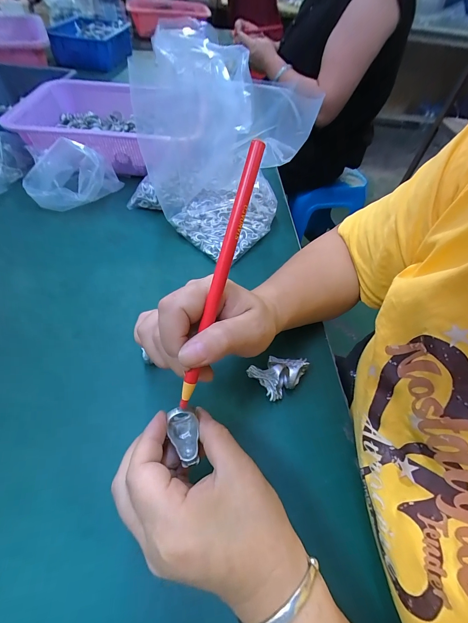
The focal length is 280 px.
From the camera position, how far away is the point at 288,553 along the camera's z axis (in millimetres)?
147

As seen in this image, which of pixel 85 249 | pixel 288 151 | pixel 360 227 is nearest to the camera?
pixel 360 227

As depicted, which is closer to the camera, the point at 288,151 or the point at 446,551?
the point at 446,551

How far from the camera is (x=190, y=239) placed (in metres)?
0.40

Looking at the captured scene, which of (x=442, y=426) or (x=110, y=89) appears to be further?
(x=110, y=89)

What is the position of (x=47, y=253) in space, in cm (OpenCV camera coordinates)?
(-25.3, -7.8, 37.4)

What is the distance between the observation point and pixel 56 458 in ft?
0.78

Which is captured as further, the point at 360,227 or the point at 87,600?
the point at 360,227

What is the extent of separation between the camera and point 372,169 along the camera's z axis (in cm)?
166.4

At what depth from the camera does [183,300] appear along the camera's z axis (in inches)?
6.56

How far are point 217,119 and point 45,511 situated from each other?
1.334 feet

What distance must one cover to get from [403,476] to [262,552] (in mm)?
108

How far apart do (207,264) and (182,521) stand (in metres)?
0.29

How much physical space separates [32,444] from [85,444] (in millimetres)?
43

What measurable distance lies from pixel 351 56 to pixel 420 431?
778mm

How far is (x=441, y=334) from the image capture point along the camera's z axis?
0.17 m

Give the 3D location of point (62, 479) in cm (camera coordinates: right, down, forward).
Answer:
(-14.3, 14.0, 23.0)

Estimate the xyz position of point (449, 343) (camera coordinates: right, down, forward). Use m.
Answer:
(0.129, 0.019, 0.166)

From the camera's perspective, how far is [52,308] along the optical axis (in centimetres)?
32.1

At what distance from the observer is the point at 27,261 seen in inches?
14.38

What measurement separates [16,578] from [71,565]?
35mm

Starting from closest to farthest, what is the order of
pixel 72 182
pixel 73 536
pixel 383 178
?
pixel 73 536, pixel 72 182, pixel 383 178

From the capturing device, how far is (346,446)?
0.25 m
